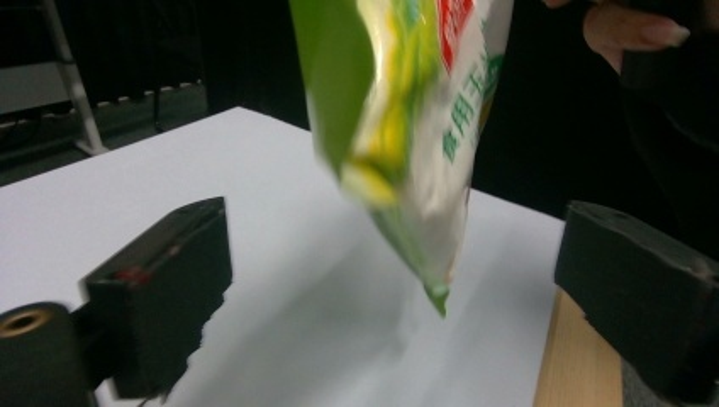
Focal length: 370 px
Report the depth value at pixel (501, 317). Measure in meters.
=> approximately 0.295 m
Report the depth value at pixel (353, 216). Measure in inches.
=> approximately 15.3 in
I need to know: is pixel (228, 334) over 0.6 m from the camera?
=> no
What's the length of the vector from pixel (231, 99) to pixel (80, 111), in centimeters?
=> approximately 60.9 cm
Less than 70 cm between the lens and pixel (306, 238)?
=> yes
